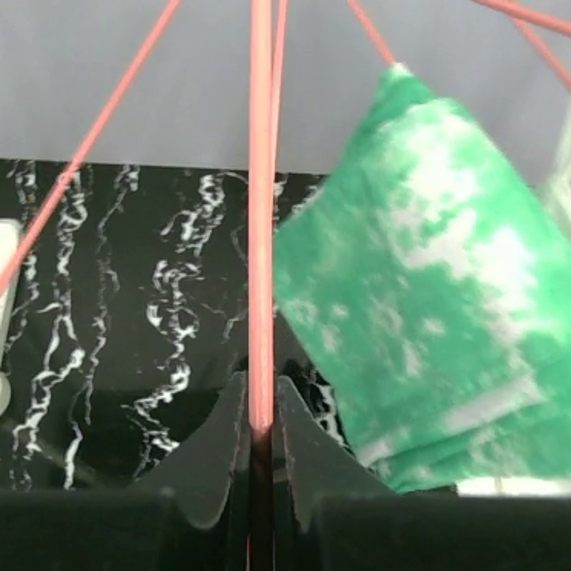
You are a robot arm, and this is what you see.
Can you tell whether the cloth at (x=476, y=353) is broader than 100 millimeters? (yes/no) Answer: yes
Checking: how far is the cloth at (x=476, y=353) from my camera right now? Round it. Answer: 33 centimeters
